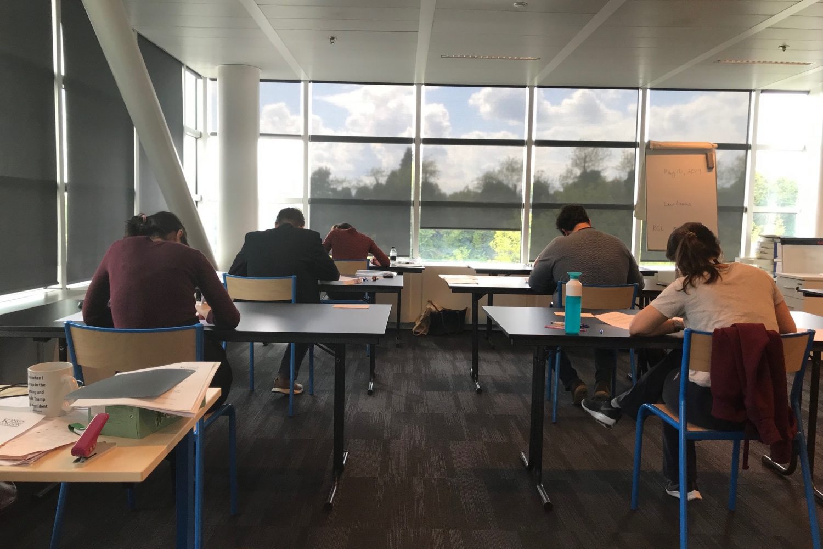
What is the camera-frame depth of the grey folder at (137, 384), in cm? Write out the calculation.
Opposite edges: (66, 395), (185, 379)
Physical size across the view: about 24.0 cm
Apparent size = sqrt((185 - 66)^2 + (395 - 379)^2) = 120 px
Focal length: about 540 px
Depth = focal length * physical size / apparent size = 540 * 24.0 / 120 = 108.0 cm
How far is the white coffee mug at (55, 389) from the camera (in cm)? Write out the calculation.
Opposite edges: (53, 361), (53, 417)
Physical size across the view: about 11.4 cm
Apparent size = 417 - 361 = 56 px
Depth = focal length * physical size / apparent size = 540 * 11.4 / 56 = 109.9 cm
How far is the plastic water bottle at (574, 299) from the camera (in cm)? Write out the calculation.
Opposite edges: (572, 272), (572, 335)
Physical size across the view: about 25.3 cm
Apparent size = 335 - 272 = 63 px
Depth = focal length * physical size / apparent size = 540 * 25.3 / 63 = 216.9 cm
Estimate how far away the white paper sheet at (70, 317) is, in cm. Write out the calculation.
Opposite edges: (54, 320), (82, 313)
Physical size across the view: about 12.3 cm
Apparent size = sqrt((82 - 54)^2 + (320 - 313)^2) = 29 px
Depth = focal length * physical size / apparent size = 540 * 12.3 / 29 = 229.0 cm
